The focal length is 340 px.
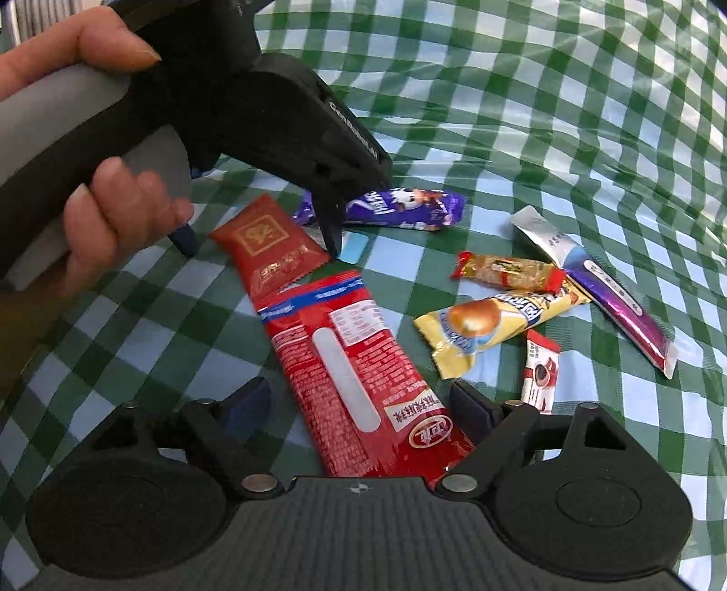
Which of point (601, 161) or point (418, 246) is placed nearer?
point (418, 246)

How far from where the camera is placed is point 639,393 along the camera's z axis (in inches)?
5.75

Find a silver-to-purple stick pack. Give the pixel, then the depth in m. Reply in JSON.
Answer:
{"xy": [599, 287], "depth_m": 0.185}

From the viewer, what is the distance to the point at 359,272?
0.681 feet

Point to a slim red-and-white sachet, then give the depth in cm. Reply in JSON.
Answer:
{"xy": [538, 373], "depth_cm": 15.6}

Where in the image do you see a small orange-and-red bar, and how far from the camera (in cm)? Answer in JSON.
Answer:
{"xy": [508, 271], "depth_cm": 19.4}

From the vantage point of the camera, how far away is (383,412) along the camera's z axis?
0.476 ft

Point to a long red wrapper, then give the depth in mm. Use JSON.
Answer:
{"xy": [354, 382], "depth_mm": 154}

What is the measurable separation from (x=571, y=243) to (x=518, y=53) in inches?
9.91

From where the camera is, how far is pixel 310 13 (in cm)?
31.2

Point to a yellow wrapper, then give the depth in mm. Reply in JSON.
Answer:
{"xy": [490, 328], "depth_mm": 168}

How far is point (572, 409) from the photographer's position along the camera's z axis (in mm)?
144

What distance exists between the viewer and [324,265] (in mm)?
206

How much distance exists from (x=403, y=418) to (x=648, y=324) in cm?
18.3

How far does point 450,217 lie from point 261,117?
140mm

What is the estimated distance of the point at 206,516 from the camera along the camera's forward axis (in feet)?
0.145

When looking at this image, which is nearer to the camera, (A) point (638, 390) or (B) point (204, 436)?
(B) point (204, 436)

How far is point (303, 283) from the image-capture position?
197 mm

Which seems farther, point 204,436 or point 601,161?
point 601,161

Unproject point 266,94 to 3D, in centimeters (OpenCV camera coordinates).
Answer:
(-3.5, -7.8, 10.6)

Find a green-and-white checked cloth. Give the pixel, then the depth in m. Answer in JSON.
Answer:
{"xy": [567, 137], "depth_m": 0.298}

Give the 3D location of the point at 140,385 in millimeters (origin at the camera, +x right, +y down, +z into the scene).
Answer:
(-121, 44, 155)

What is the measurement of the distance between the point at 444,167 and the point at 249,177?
17.4cm
